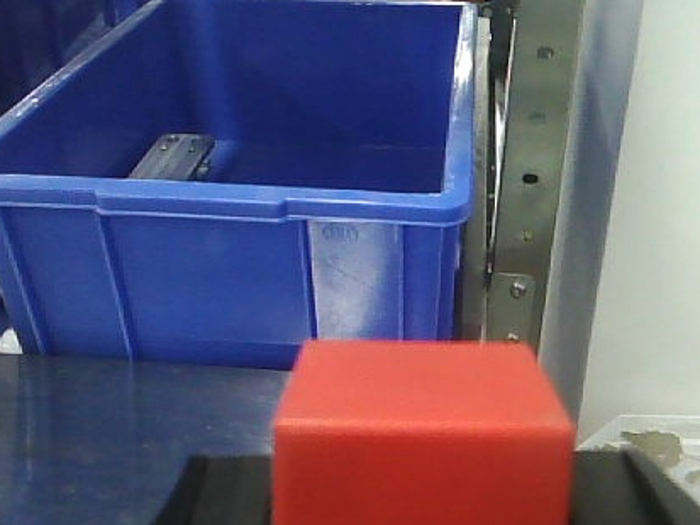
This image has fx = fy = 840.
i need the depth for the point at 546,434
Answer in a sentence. The camera is 8.8cm from the point at 546,434.
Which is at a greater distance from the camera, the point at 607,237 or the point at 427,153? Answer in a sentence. The point at 427,153 is the farther one.
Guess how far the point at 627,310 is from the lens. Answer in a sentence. The camera is 78.9cm from the point at 627,310.
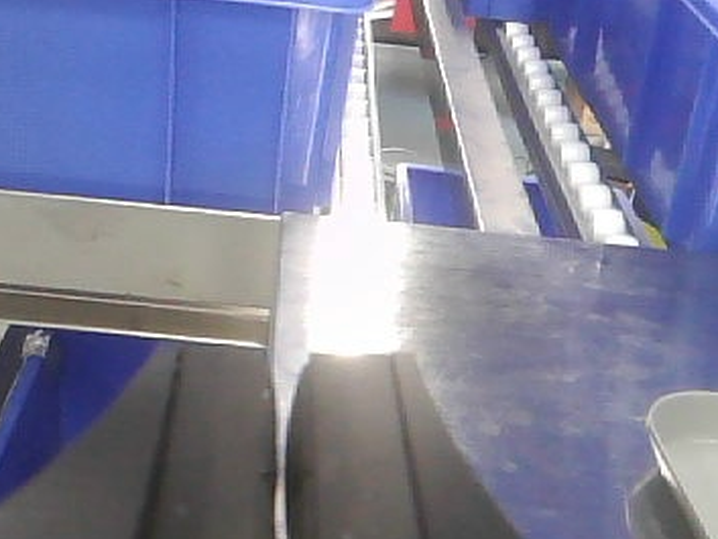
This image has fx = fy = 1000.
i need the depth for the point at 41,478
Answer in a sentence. The camera is 8.9cm from the point at 41,478.
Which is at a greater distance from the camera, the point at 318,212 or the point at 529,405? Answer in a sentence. The point at 318,212 is the farther one.
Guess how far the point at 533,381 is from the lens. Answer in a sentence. The camera is 45.7cm from the point at 533,381.
